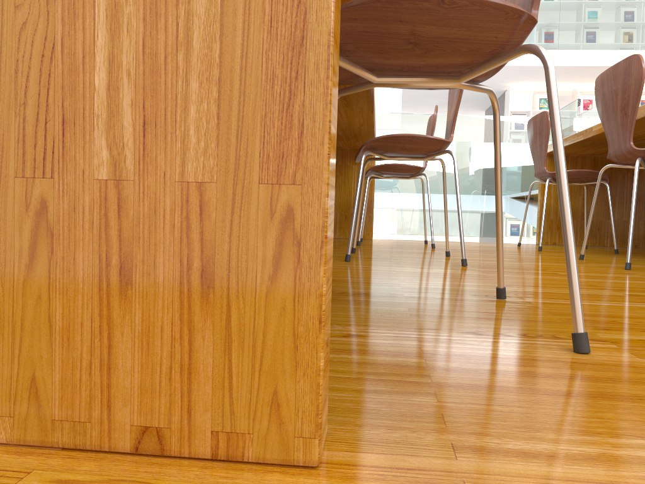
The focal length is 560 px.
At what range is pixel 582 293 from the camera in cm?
115

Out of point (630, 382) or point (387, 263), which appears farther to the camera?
point (387, 263)

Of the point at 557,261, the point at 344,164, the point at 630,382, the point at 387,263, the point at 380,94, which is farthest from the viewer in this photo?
the point at 380,94

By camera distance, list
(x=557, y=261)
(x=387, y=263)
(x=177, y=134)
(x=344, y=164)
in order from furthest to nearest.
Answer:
(x=344, y=164) → (x=557, y=261) → (x=387, y=263) → (x=177, y=134)

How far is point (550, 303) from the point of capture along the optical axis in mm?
994

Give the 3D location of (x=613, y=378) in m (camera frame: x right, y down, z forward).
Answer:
(0.27, 0.13, 0.52)

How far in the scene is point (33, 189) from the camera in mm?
326

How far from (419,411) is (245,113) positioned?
0.25 meters

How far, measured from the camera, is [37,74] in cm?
32

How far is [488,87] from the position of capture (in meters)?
0.92

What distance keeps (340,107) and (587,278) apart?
111 centimetres

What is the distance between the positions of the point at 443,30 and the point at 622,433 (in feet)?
1.59

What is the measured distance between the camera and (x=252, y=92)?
311 mm

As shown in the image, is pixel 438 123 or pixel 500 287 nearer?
pixel 500 287

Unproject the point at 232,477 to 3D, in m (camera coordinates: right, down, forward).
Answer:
(-0.05, 0.13, 0.31)

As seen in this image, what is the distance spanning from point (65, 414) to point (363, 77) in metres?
0.61

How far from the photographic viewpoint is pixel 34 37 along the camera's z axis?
32 centimetres

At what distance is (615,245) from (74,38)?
286cm

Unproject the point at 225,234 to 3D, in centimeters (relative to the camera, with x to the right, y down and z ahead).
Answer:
(-6, 0, 32)

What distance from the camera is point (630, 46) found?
7.85 meters

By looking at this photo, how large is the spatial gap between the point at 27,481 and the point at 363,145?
1.58 m

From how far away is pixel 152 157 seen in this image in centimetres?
32

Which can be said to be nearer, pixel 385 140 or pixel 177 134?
pixel 177 134
